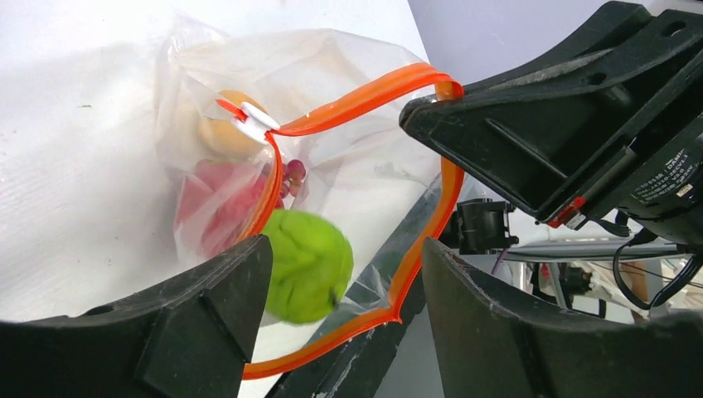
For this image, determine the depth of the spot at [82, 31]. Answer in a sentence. The depth is 273mm.
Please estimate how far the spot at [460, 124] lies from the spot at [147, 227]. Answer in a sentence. They're about 260mm apart.
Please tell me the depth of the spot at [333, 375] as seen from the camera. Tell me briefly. Close to 429mm.
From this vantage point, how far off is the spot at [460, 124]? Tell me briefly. Roughly 160mm.
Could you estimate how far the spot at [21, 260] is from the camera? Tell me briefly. Maybe 233mm.
